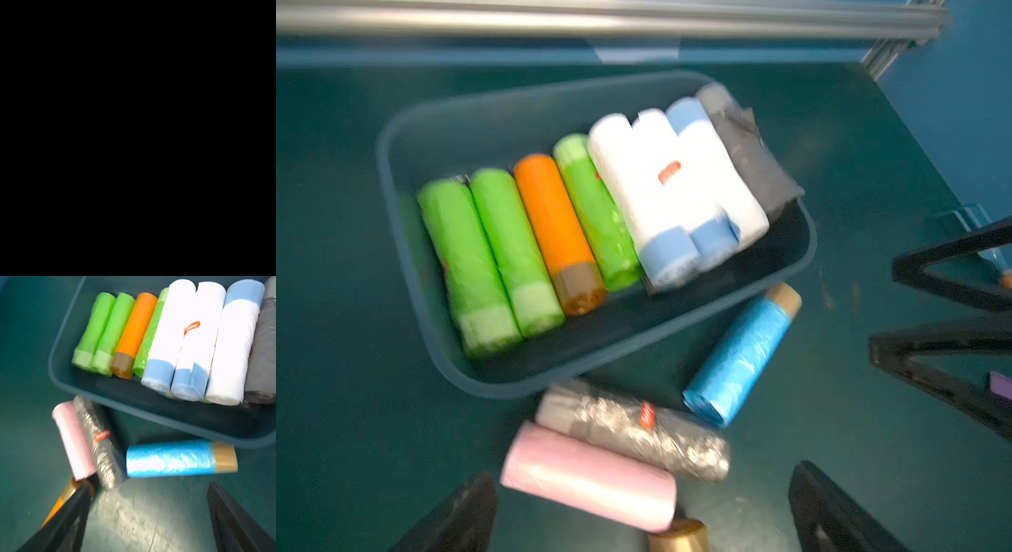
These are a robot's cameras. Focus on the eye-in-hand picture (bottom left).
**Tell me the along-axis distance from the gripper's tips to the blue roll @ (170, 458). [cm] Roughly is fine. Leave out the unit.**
10

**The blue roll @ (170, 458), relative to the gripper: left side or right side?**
right

